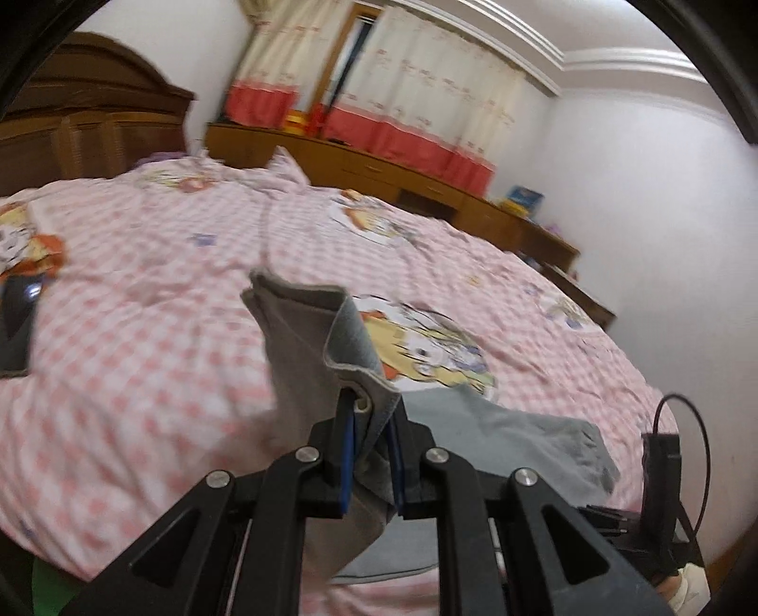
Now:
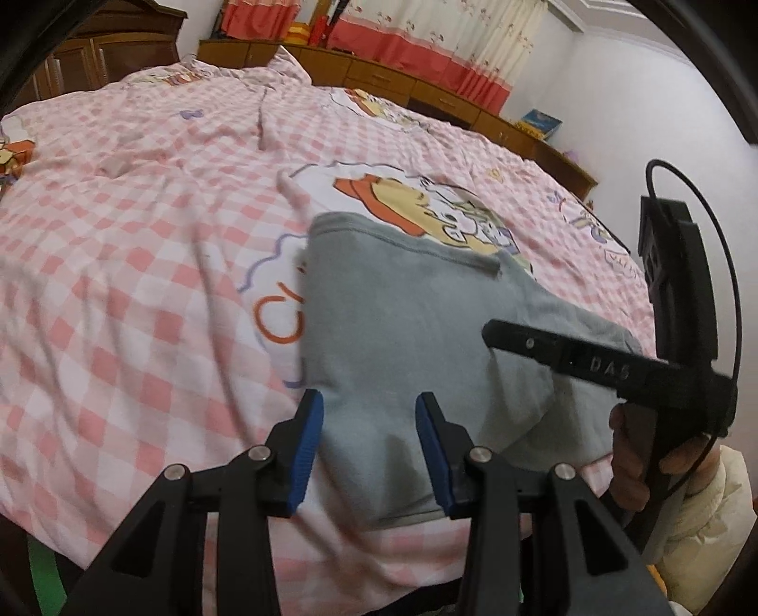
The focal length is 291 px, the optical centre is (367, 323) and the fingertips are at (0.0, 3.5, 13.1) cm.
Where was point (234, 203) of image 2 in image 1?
[253, 360]
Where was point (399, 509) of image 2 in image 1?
[370, 571]
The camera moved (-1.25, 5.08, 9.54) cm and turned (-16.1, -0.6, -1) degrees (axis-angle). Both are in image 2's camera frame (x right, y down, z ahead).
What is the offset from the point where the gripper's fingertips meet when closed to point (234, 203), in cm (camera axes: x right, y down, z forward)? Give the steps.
Match in image 1: (253, 360)
Lens distortion: too large to triangulate
Depth by eye ≈ 20.7 cm
Right of the camera ≈ -10.9 cm
Down from the camera ≈ -9.9 cm
From the fingertips = (right, down, depth) - fingertips = (-10.9, -9.9, 20.7) - (0.0, 3.5, 13.1) = (-10.9, -13.4, 7.6) cm
Would the fingertips close on that exact spot? no
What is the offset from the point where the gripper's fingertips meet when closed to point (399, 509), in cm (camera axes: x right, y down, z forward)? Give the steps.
Match in image 1: (370, 571)
Lens distortion: too large to triangulate
Depth by eye ≈ 11.8 cm
Right of the camera ≈ 1.5 cm
Down from the camera ≈ 8.9 cm
From the fingertips = (right, down, depth) - fingertips = (1.5, 8.9, 11.8) - (0.0, 3.5, 13.1) = (1.5, 5.4, -1.3) cm
Would the fingertips close on that exact spot? no
